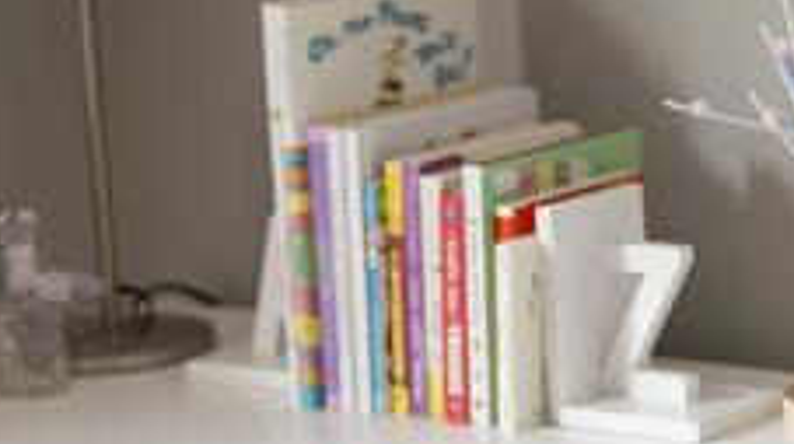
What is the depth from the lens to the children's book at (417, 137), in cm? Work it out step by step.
Opposite edges: (507, 85), (327, 404)
Actual size across the line of sight ≈ 26.7 cm
Size in the image = √((507 − 327)² + (404 − 85)²) = 366 px
Focal length ≈ 3230 px
Distance from the camera = focal length × actual size ÷ size in the image = 3230 × 26.7 ÷ 366 = 235.6 cm
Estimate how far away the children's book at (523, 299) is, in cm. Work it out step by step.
Opposite edges: (568, 140), (537, 427)
Actual size across the line of sight ≈ 20.2 cm
Size in the image = √((568 − 537)² + (427 − 140)²) = 289 px
Distance from the camera = focal length × actual size ÷ size in the image = 3230 × 20.2 ÷ 289 = 225.8 cm
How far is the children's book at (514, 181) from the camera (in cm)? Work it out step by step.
Opposite edges: (560, 122), (469, 422)
Actual size across the line of sight ≈ 22.1 cm
Size in the image = √((560 − 469)² + (422 − 122)²) = 313 px
Distance from the camera = focal length × actual size ÷ size in the image = 3230 × 22.1 ÷ 313 = 228.1 cm
